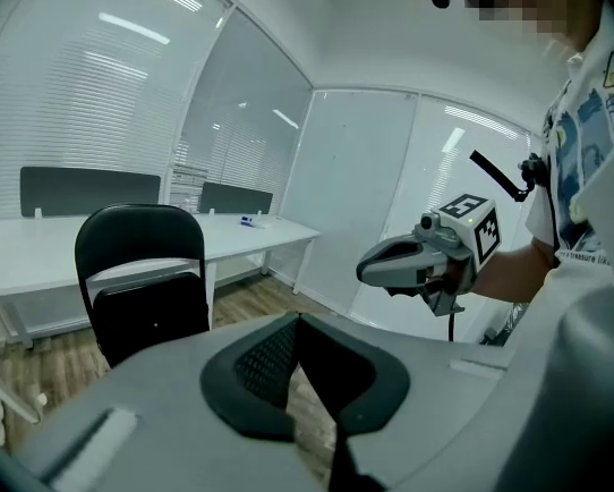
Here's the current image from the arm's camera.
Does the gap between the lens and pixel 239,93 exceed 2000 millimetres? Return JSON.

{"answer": false}

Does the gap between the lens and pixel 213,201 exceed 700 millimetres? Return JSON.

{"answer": true}

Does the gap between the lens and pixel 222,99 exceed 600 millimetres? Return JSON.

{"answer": true}

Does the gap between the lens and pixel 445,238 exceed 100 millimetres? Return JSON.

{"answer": true}

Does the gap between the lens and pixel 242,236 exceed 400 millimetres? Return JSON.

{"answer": true}

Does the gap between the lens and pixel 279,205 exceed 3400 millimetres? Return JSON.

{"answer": false}

